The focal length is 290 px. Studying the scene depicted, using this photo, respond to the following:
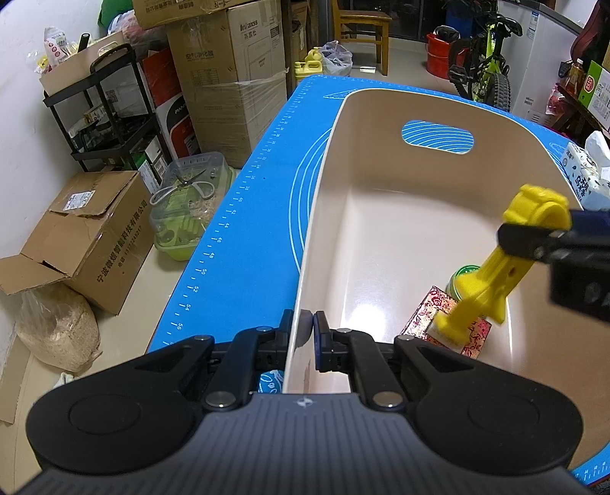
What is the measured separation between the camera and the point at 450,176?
0.922 ft

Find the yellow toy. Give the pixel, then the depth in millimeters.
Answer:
(496, 274), 146 millimeters

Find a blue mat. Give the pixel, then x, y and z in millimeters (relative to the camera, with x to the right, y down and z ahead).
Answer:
(248, 229), at (-60, -22, 285)

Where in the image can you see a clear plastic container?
(191, 206)

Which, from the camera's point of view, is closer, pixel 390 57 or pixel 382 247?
pixel 382 247

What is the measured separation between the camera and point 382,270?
9.89 inches

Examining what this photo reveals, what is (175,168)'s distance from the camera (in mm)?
819

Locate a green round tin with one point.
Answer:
(463, 276)

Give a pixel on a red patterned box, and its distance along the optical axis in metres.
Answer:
(431, 308), 0.192 metres

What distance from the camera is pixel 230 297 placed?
24.1 centimetres

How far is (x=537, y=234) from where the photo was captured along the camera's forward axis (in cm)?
11.2

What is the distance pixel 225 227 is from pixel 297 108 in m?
0.271

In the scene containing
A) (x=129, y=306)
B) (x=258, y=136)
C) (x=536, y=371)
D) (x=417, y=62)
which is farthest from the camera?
(x=417, y=62)

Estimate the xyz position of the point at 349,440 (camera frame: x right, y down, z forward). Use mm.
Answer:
(8, 38, 47)

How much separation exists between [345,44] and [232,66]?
1.897 m

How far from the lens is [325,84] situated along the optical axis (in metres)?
0.500

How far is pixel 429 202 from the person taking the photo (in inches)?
11.77

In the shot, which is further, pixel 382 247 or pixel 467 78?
pixel 467 78

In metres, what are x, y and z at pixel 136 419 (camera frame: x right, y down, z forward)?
(-0.037, 0.037, 0.046)

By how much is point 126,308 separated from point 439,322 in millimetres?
831

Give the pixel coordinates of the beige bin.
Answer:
(324,183)

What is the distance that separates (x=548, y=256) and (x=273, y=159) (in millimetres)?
321

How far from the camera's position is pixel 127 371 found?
0.203 feet
